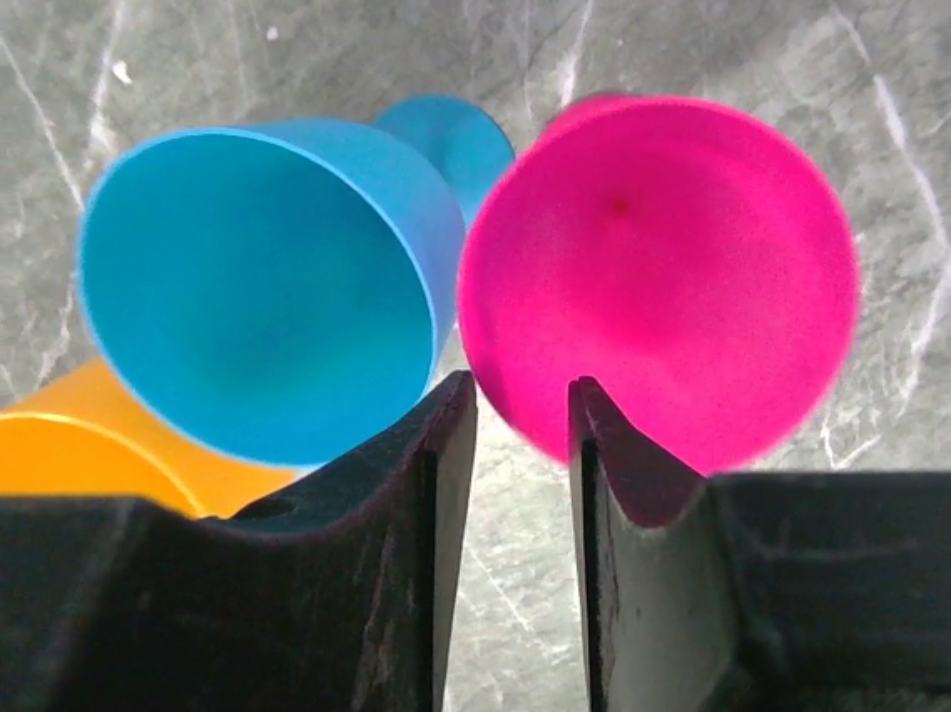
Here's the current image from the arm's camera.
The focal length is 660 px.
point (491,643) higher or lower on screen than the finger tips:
lower
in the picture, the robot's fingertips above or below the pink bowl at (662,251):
below
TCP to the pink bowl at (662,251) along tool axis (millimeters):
38
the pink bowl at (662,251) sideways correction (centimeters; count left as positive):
-3.3
